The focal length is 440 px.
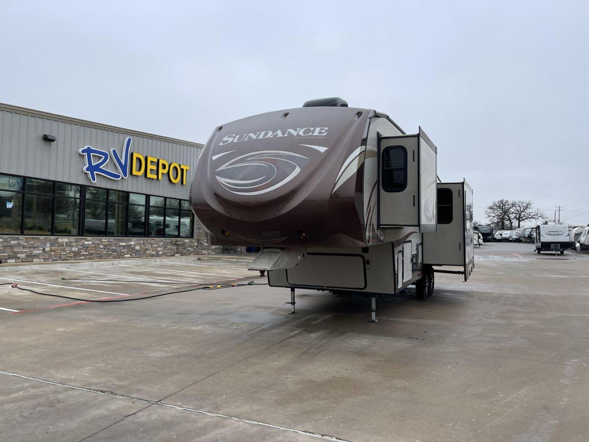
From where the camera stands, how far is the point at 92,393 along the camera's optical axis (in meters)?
4.36

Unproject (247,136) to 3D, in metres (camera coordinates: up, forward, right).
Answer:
(1.27, 6.64, -0.71)

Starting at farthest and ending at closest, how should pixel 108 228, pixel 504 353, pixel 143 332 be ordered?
pixel 108 228, pixel 143 332, pixel 504 353

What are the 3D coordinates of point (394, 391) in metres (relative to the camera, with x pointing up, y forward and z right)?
(-1.74, 4.52, 1.02)

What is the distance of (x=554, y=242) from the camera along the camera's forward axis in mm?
34531

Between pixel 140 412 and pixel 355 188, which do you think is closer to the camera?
pixel 140 412

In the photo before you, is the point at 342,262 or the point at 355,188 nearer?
the point at 355,188

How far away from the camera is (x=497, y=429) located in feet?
11.9

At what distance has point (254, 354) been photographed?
5.84 m

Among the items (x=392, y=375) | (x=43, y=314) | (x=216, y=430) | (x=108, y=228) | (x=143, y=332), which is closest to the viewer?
(x=216, y=430)

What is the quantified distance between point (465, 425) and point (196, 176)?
16.0ft

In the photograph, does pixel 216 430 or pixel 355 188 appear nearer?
pixel 216 430

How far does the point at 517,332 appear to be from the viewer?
7184mm

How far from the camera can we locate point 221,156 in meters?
6.60

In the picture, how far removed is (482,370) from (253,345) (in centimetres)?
298

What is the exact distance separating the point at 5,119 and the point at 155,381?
16.6 metres

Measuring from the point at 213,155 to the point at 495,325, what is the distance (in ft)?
18.6

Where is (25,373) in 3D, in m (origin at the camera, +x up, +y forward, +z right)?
(-1.70, 4.96, -3.01)

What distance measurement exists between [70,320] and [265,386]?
481 centimetres

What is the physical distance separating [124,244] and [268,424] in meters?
20.0

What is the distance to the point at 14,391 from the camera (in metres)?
4.42

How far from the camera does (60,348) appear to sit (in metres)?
6.01

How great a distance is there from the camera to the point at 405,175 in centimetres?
661
